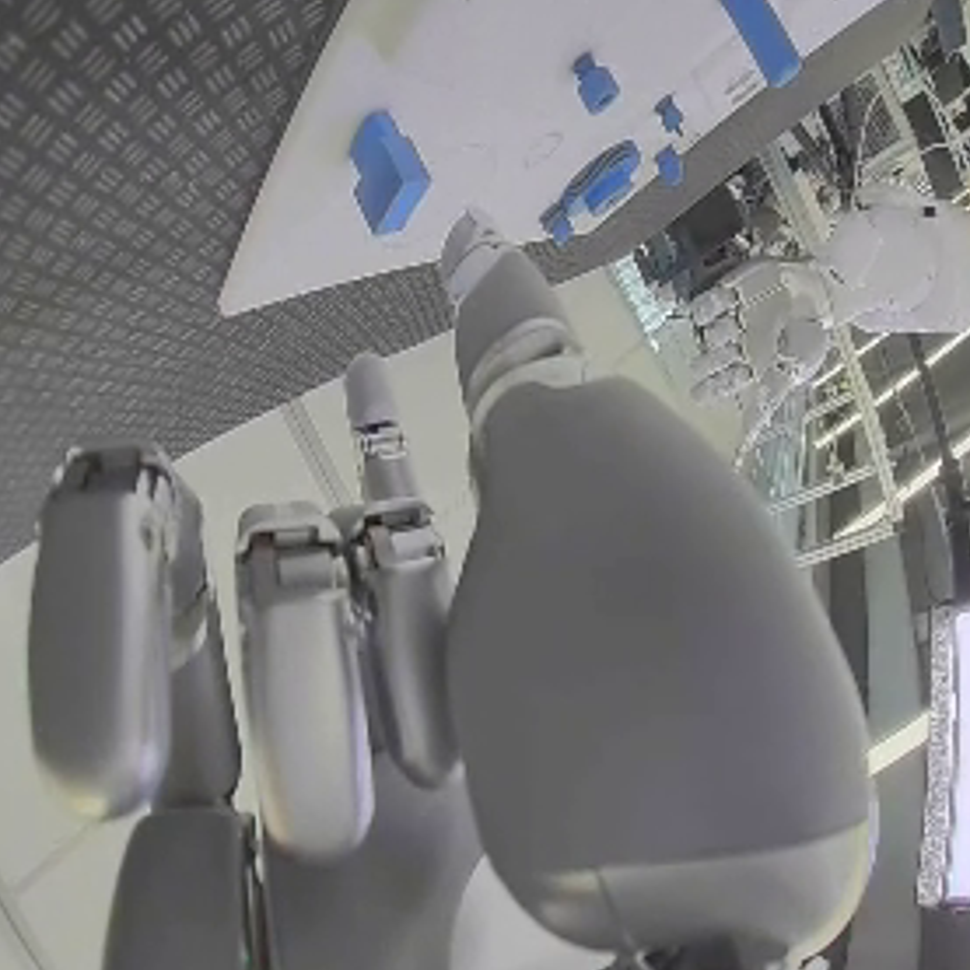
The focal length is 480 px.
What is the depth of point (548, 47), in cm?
13.6
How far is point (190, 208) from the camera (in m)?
0.119
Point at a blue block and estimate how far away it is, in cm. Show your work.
Location: (393, 180)
Endpoints: (365, 124), (406, 221)
Size in pixels = √((406 - 365)² + (221 - 124)²) = 105 px
Real size ≈ 2.8 cm
Distance = focal length × real size / size in pixels = 480 × 2.8 / 105 = 12.8 cm
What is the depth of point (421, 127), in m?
0.149
